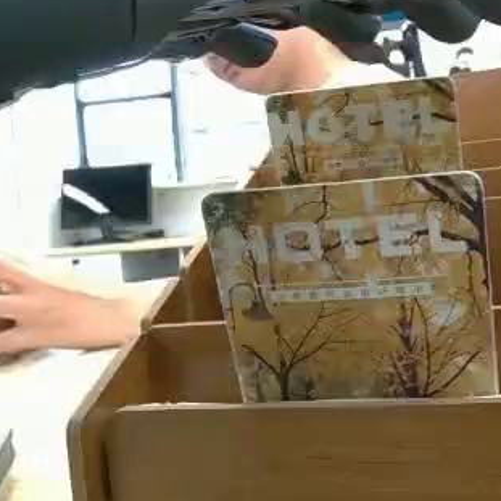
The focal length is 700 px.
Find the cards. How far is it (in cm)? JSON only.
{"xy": [356, 287], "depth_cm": 12.6}
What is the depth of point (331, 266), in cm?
12.6
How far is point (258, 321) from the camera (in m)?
0.133
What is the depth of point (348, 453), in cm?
12.0
